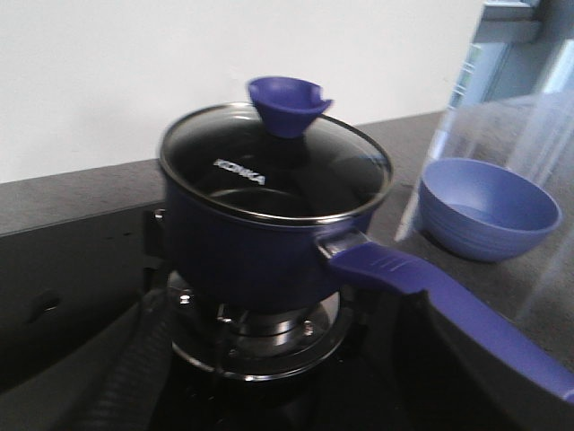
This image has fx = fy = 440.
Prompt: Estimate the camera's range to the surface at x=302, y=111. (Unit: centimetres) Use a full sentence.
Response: The estimated depth of the surface at x=302, y=111 from the camera is 27.6 centimetres.

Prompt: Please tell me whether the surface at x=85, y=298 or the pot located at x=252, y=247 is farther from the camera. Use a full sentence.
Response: Of the surface at x=85, y=298 and the pot located at x=252, y=247, the one sitting further away is the surface at x=85, y=298.

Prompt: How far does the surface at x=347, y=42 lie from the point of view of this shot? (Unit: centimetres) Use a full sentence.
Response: The surface at x=347, y=42 lies at roughly 66.1 centimetres from the camera.

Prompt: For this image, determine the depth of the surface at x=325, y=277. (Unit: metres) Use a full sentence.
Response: Seen from the camera, the surface at x=325, y=277 lies at a depth of 0.295 metres.

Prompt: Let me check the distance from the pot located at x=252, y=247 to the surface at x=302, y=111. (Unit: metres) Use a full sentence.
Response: The actual distance between the pot located at x=252, y=247 and the surface at x=302, y=111 is close to 0.090 metres.

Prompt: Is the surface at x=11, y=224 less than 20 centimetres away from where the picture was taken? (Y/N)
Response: N.

